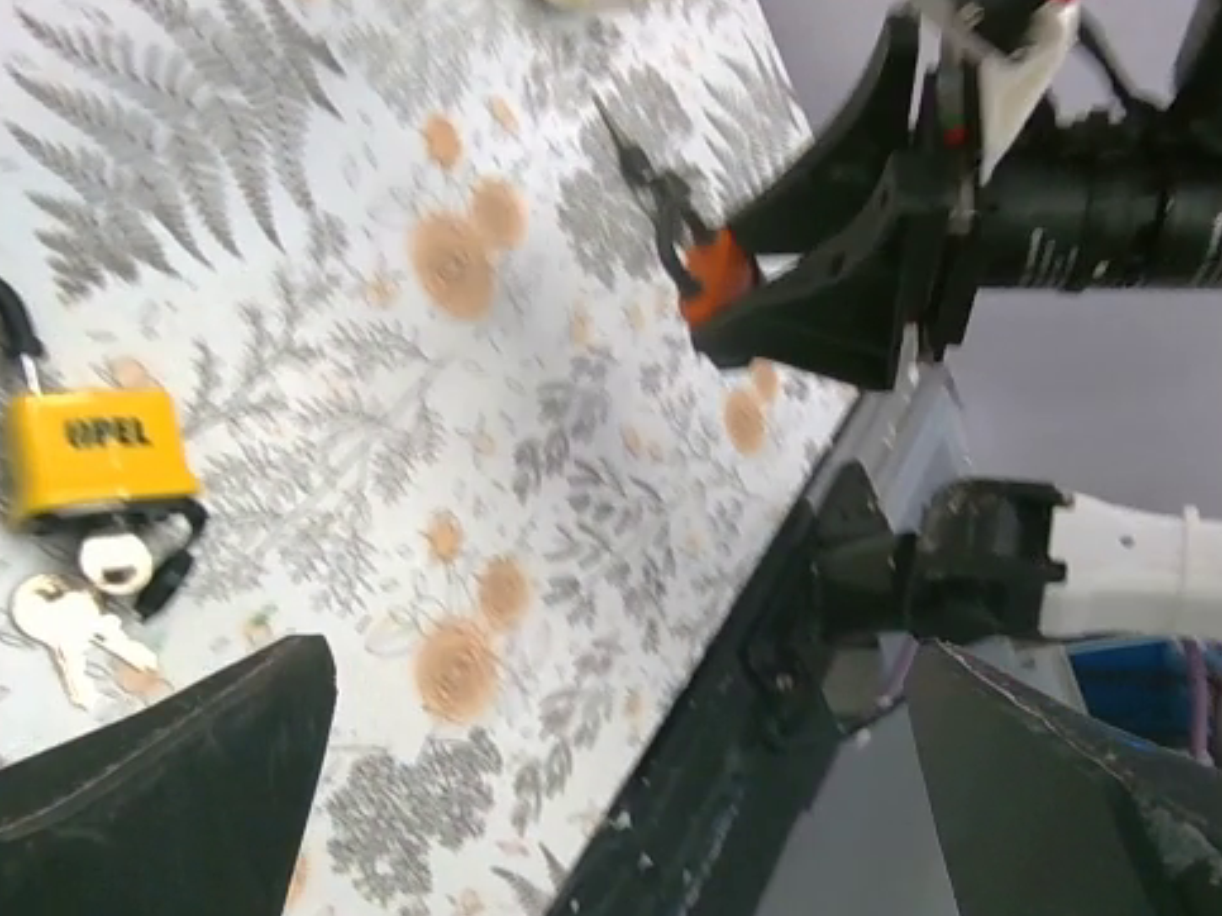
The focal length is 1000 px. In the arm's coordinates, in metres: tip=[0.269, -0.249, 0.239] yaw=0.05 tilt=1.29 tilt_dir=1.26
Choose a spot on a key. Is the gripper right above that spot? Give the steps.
Key: at (56, 616)
Where the gripper would land: (45, 718)
Error right in the image ≈ -0.002 m
Error up in the image ≈ 0.029 m
Image right, in the arm's axes = (cos(yaw), sin(yaw)) = (cos(0.05), sin(0.05)) = (0.999, 0.050)
Image up, in the arm's axes = (-sin(yaw), cos(yaw)) = (-0.050, 0.999)
Move = error right × image right + error up × image up = -0.002 × (0.999, 0.050) + 0.029 × (-0.050, 0.999) = (-0.003, 0.029) m
New position = tip + move = (0.269, -0.249) + (-0.003, 0.029) = (0.266, -0.220) m
Distance to move = √((-0.003)² + 0.029²) = 0.029 m
Lined up (within 0.02 m)? 0.029 ≥ 0.02, so no
